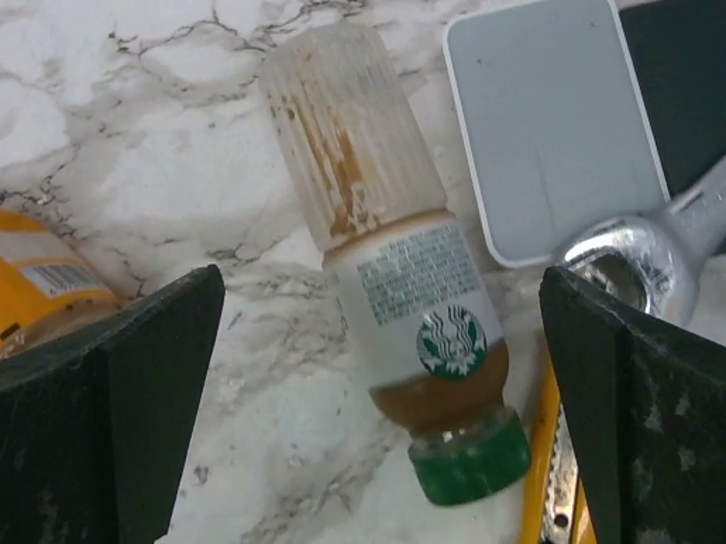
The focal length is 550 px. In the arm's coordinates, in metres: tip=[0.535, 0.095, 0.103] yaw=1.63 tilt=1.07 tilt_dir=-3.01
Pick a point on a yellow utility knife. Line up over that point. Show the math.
Yellow utility knife: pixel (554, 516)
Spot straight below the gripper: (395, 288)
Offset right in the picture ~ 0.051 m
Offset up in the picture ~ -0.080 m
Picture right, in the arm's axes = (cos(yaw), sin(yaw)) = (cos(1.63), sin(1.63)) = (-0.059, 0.998)
Picture up, in the arm's axes = (-sin(yaw), cos(yaw)) = (-0.998, -0.059)
Move = offset right * picture right + offset up * picture up = 0.051 * (-0.059, 0.998) + (-0.080) * (-0.998, -0.059) = (0.077, 0.056) m
Goal = tip + move = (0.535, 0.095) + (0.077, 0.056) = (0.612, 0.151) m
Distance to move = sqrt(0.077**2 + 0.056**2) = 0.095 m
Already lined up (within 0.02 m)? 0.095 >= 0.02, so no
